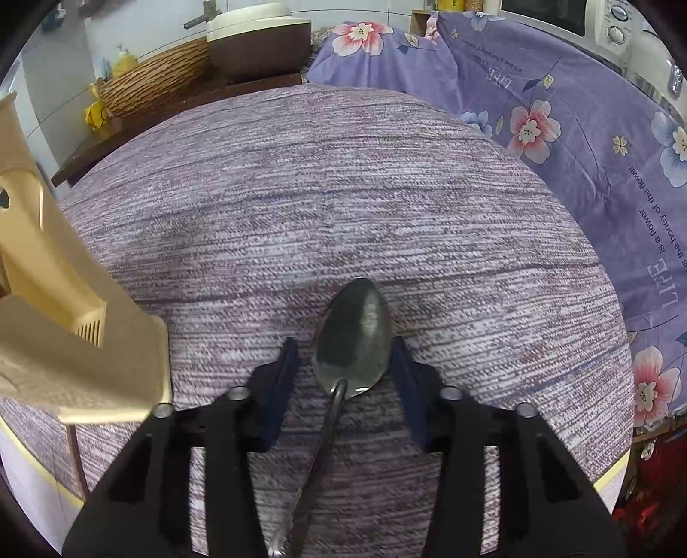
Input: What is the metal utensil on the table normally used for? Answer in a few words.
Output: Eating, stirring or serving food
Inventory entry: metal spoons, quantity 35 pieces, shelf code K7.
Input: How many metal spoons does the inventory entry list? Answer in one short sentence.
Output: The entry lists 35 pieces.
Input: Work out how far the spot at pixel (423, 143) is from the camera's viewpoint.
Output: 23 centimeters from the camera.
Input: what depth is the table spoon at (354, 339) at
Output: Roughly 12 centimeters.
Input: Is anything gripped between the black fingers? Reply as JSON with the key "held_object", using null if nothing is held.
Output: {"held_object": null}
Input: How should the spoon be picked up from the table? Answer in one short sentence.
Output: Close the fingers gently around it and lift slowly so it doesn't slip or twist.
